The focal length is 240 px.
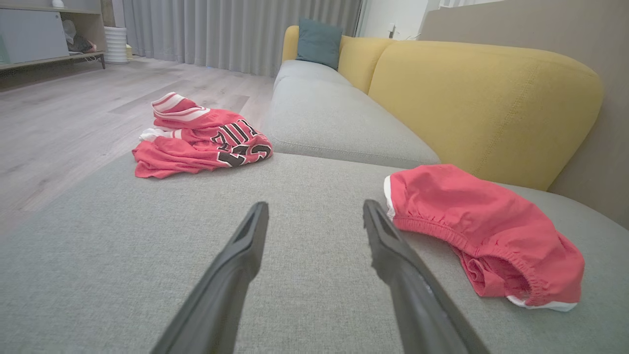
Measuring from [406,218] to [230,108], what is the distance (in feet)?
6.252

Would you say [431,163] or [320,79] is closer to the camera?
[431,163]

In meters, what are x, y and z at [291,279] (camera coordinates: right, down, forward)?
(-0.022, 0.088, 0.230)

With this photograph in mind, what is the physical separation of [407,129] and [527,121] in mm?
375

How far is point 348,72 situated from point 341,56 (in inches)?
19.07

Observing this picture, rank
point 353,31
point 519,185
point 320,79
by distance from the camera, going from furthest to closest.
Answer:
point 353,31 → point 320,79 → point 519,185

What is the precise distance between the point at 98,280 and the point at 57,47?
2599mm

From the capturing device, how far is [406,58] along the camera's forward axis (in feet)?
3.745

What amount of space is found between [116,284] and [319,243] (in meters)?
0.192

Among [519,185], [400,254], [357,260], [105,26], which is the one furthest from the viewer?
[105,26]

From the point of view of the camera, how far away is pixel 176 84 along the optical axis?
88.21 inches

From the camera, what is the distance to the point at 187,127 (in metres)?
0.414

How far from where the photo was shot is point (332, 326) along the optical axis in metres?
0.201

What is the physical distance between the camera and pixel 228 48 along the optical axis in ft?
10.617

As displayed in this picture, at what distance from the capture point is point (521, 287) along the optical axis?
242 mm

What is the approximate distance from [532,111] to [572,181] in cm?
29.5

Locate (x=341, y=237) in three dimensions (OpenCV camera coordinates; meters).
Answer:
(0.033, 0.059, 0.285)

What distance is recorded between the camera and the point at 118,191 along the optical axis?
30.3 centimetres

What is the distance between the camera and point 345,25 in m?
3.241

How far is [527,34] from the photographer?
2.839ft

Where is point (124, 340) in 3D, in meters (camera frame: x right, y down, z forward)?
(-0.140, 0.113, 0.169)

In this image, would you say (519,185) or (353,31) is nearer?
(519,185)

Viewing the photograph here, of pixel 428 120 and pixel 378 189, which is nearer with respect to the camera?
pixel 378 189
